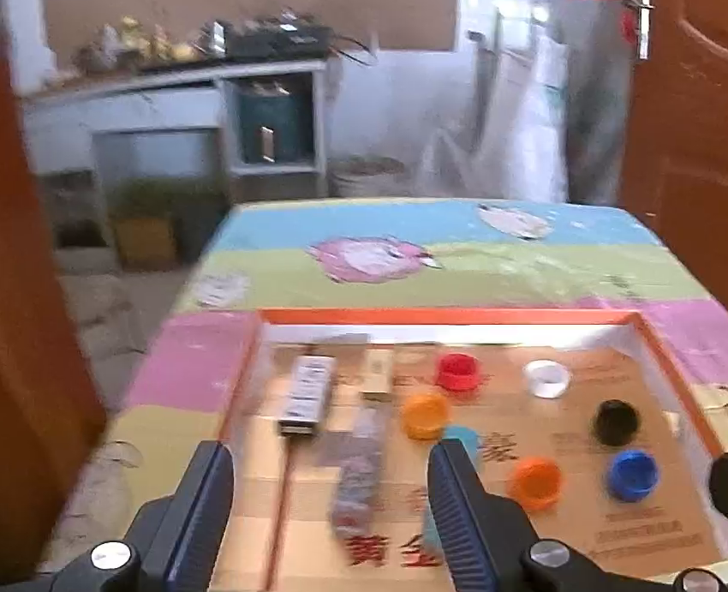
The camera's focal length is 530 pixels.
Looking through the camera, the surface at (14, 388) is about 23.4 centimetres away.
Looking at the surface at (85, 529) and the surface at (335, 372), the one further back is the surface at (335, 372).
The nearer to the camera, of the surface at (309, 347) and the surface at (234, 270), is the surface at (309, 347).
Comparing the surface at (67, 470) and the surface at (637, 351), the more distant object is the surface at (637, 351).
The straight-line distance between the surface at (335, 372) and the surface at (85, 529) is 20.0 centimetres.
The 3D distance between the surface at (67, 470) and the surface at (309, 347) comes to 19.9 centimetres.
